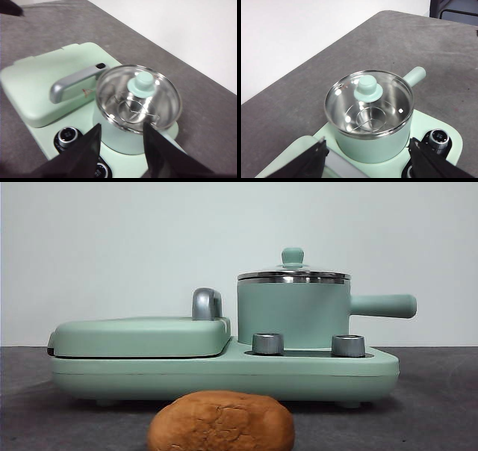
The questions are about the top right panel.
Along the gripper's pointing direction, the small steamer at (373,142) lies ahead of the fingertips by 142 mm.
